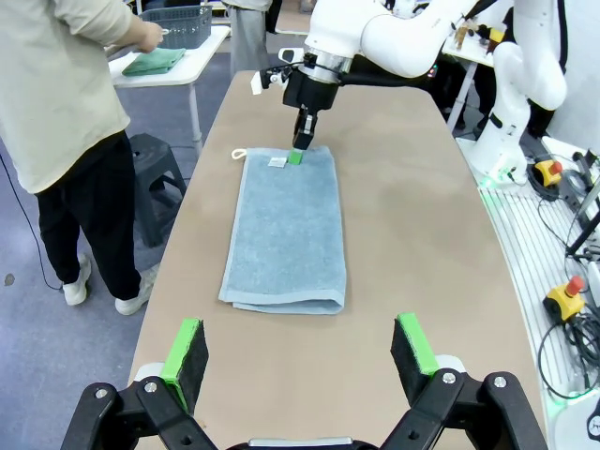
From this vantage point, how far off is the surface at (554, 97)?
a: 59.5 centimetres
b: 28.5 centimetres
c: 258.9 centimetres
d: 124.1 centimetres
a
Straight-line distance, the dark basket seen at (178, 23) to the green cloth seen at (153, 60)?
a: 40.1 centimetres
b: 20.4 centimetres
b
What's the 3D distance the surface at (554, 97) to the surface at (145, 139)?
a: 224.8 centimetres
b: 154.7 centimetres
b
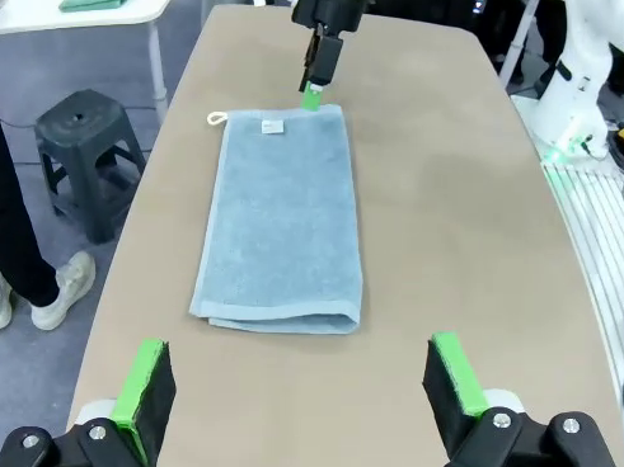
From this vantage point, how far off is the surface at (395, 390)?
a: 43.6 centimetres
b: 19.9 centimetres
a
Straight-line distance, the surface at (187, 24) to the surface at (186, 198)?
a: 146.5 centimetres
b: 88.1 centimetres
c: 243.5 centimetres
c
What's the 3D distance the surface at (239, 170) to the surface at (243, 36)?
a: 38.5 centimetres
b: 24.4 centimetres
a
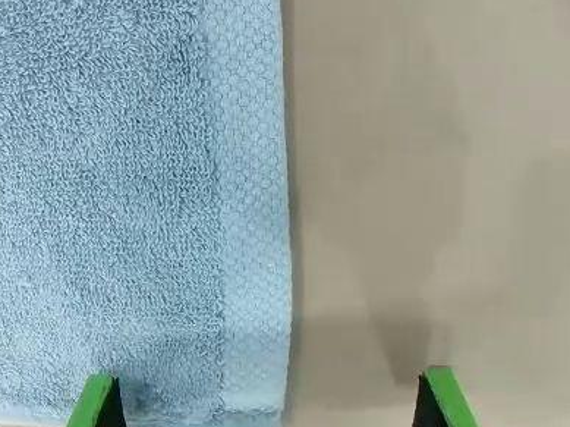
From this vantage point, how far off is the surface at (551, 336)?
a: 24.3 centimetres
b: 65.0 centimetres
c: 14.8 centimetres
d: 39.7 centimetres
c
Straight-line distance, the surface at (446, 154) to the tan table seen at (506, 97)?
a: 2.2 centimetres
b: 4.1 centimetres
c: 0.6 centimetres
d: 1.1 centimetres
a
What's the 3D distance the surface at (106, 264) to the surface at (551, 336)?
a: 8.8 centimetres
b: 5.8 centimetres
c: 20.1 centimetres
d: 13.3 centimetres
d
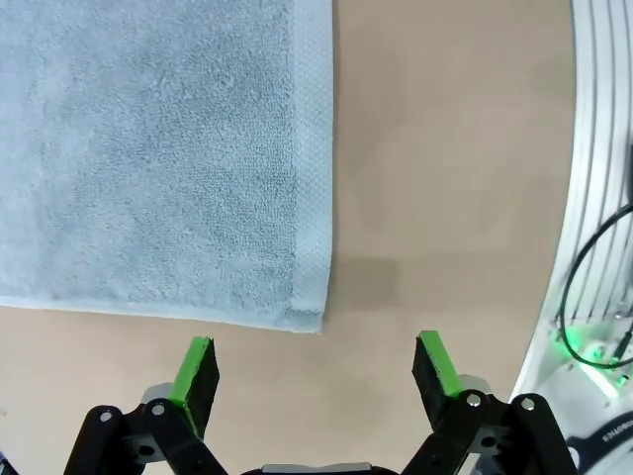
From this vantage point, how far off is the towel seen at (149, 148)?
a: 23.3 centimetres
b: 11.0 centimetres
c: 16.0 centimetres
d: 34.0 centimetres
c
Straight-line distance, the towel seen at (149, 148) to the desk seen at (444, 148)?
a: 9.6 centimetres
b: 21.1 centimetres
c: 14.3 centimetres
c
What's the 3D distance the surface at (106, 19) to the ribbed metal rail seen at (592, 148)?
a: 4.4 centimetres
b: 19.6 centimetres
c: 9.3 centimetres
d: 41.2 centimetres
d
